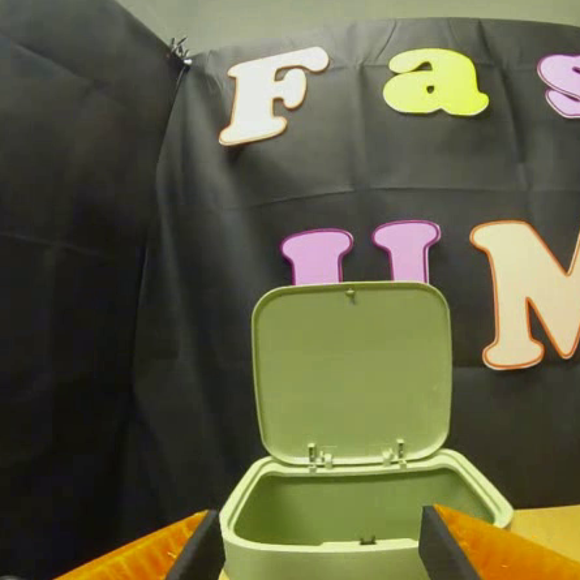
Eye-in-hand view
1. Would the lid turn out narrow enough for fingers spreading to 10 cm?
no
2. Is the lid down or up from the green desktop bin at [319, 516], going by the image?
up
